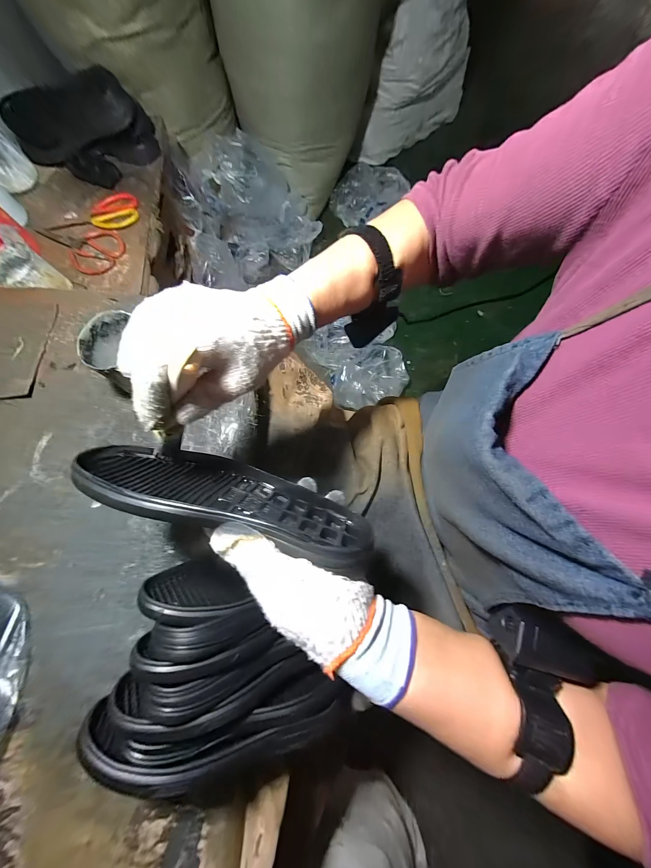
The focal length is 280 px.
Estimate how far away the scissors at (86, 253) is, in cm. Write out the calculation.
Edge pixels: (36, 233), (118, 233)
True size across the view ≈ 17.4 cm
Apparent size = 118 - 36 = 82 px
Depth = focal length · true size / apparent size = 280 · 17.4 / 82 = 59.4 cm
